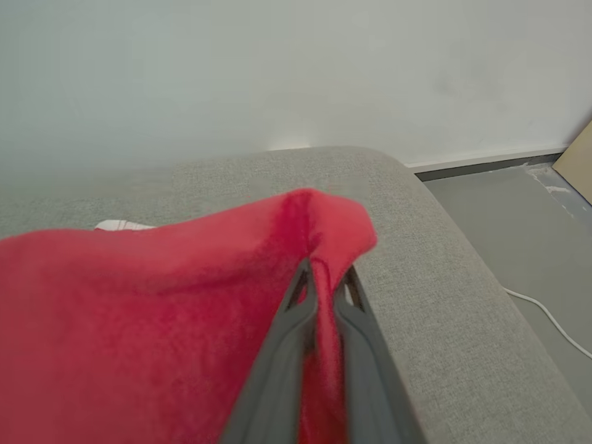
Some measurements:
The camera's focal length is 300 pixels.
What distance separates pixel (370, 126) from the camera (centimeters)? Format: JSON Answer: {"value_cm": 62.7}
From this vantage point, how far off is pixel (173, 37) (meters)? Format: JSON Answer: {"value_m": 0.409}
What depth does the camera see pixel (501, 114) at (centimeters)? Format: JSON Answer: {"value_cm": 69.9}
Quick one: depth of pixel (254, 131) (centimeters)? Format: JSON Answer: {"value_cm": 56.9}
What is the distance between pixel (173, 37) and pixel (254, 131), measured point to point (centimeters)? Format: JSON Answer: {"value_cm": 19.6}
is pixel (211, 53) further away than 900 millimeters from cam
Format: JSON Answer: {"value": false}
